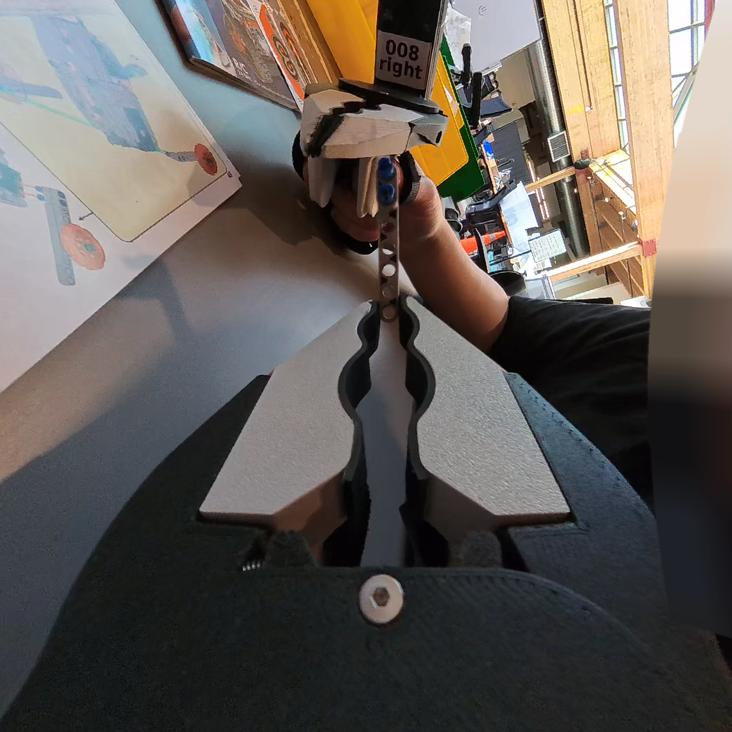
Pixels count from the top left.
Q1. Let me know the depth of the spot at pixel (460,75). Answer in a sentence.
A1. The spot at pixel (460,75) sits 1.210 meters from the camera.

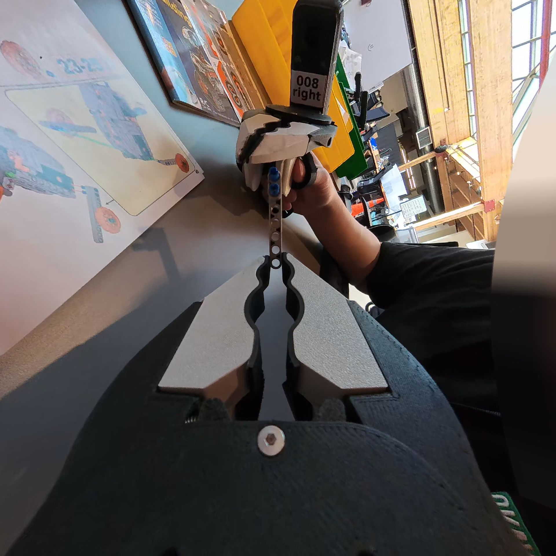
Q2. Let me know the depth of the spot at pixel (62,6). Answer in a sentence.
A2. The spot at pixel (62,6) sits 0.143 meters from the camera.

